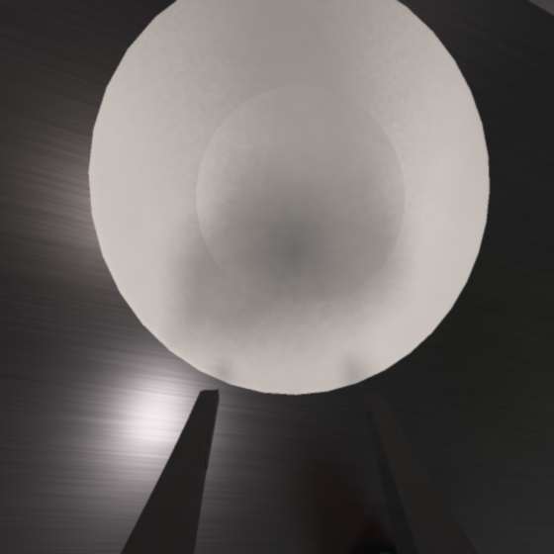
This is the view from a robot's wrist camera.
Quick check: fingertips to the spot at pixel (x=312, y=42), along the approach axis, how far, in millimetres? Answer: 114 mm.
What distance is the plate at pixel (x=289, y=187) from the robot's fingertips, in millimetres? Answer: 109 mm.
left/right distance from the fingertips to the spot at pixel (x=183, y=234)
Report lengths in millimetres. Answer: Left by 55 mm.
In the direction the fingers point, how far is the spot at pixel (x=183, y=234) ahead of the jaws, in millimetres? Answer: 63 mm.
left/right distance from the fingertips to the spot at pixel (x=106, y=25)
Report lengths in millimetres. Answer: Left by 87 mm.
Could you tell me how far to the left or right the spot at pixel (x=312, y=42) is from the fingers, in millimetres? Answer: Right by 12 mm.
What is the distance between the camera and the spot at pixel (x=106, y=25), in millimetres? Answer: 151 mm.
